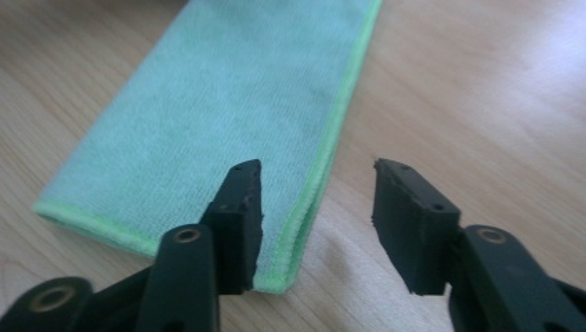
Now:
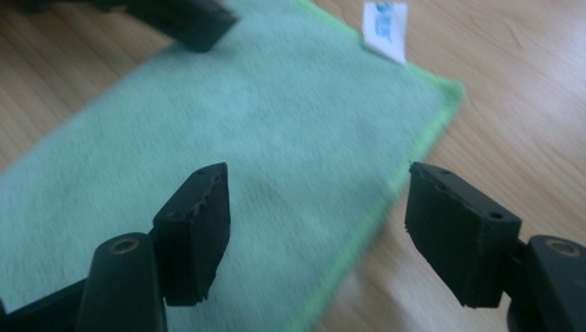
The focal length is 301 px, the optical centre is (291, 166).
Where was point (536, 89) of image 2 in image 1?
[411, 27]
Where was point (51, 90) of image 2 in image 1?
[64, 42]
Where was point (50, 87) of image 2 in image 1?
[62, 40]
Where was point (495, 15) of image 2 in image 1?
out of view
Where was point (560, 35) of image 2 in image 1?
out of view
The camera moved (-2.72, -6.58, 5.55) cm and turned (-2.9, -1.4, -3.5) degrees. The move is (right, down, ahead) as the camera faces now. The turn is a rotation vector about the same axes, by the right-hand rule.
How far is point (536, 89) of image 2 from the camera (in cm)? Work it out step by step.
In image 1: (411, 27)
Lens distortion: small
Corrected for the turn = (411, 27) rotated by (2.9, 1.4, 3.5) degrees = (432, 15)
Shift in x = 432 − 536 = -104 px
Pixels from centre = 432 − 291 = 141 px
Depth = (focal length × move right − pixels from centre × move ahead) / shift = (301 × (-2.72) − 141 × 5.55) / (-104) = (-818.72 − 782.55) / (-104) = -1601.27 / (-104) = 15.4 cm
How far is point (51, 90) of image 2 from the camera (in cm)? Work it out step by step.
In image 1: (64, 42)
Lens distortion: small
Corrected for the turn = (64, 42) rotated by (2.9, 1.4, 3.5) degrees = (79, 13)
Shift in y = 13 − 90 = -77 px
Pixels from centre = 13 − 166 = -153 px
Depth = (focal length × move down − pixels from centre × move ahead) / shift = (301 × (-6.58) − (-153) × 5.55) / (-77) = (-1980.58 − (-849.15)) / (-77) = -1131.43 / (-77) = 14.7 cm
